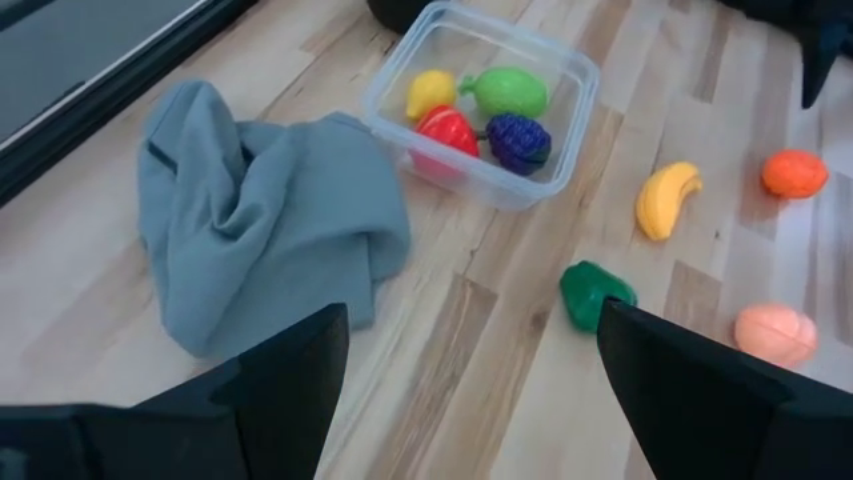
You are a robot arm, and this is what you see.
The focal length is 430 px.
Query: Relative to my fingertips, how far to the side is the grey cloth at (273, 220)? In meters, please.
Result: I'd say 0.111 m left.
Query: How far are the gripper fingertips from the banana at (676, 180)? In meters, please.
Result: It measures 0.362 m.
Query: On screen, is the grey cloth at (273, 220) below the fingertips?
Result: No.
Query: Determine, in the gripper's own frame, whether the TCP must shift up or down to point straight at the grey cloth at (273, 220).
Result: The gripper should go down.
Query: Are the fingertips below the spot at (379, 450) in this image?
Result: No.
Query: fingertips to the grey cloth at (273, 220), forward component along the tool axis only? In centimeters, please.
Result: That'd be 16.8 cm.
